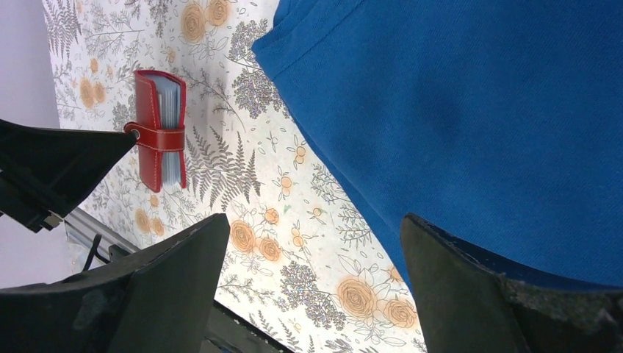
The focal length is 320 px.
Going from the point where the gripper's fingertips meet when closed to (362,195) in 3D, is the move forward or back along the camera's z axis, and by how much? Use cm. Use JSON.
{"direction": "forward", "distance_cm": 9.2}

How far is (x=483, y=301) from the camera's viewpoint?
7.5 centimetres

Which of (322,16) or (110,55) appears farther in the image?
(110,55)

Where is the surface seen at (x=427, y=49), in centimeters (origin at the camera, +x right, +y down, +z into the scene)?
(6.7, -7.8, 18.8)

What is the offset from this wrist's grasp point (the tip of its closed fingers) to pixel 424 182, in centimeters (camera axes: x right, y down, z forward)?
(7.4, -1.7, 6.1)

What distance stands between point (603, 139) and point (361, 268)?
0.635 ft

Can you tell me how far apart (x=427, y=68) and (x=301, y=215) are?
0.582 ft

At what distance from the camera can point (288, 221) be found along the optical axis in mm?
323

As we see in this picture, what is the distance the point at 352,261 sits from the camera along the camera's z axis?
0.290 m

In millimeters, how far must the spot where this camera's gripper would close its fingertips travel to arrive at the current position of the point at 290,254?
192

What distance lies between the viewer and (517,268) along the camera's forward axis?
0.272ft

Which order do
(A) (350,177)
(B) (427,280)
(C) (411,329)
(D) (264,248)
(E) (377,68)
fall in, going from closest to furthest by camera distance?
(B) (427,280) < (E) (377,68) < (A) (350,177) < (C) (411,329) < (D) (264,248)

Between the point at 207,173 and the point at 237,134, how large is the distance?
73 millimetres

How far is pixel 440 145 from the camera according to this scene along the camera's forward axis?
198 millimetres

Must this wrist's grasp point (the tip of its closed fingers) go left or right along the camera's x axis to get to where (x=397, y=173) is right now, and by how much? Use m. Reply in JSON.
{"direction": "right", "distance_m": 0.058}

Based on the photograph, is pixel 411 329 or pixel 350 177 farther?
pixel 411 329

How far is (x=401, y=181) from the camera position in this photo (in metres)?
0.219

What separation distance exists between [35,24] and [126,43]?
0.888 feet

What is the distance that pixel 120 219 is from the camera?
0.523 meters

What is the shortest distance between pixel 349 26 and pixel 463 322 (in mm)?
189

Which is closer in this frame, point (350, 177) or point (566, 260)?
point (566, 260)

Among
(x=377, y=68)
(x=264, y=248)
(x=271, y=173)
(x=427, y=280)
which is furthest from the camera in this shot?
(x=264, y=248)

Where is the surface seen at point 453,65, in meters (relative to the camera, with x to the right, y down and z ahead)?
(0.080, -0.066, 0.182)

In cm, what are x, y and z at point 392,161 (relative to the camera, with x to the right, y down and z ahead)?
(5.4, -1.3, 21.9)

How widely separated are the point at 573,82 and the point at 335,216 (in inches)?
7.52

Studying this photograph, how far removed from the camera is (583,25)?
150 mm

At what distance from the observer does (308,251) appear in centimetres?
31.6
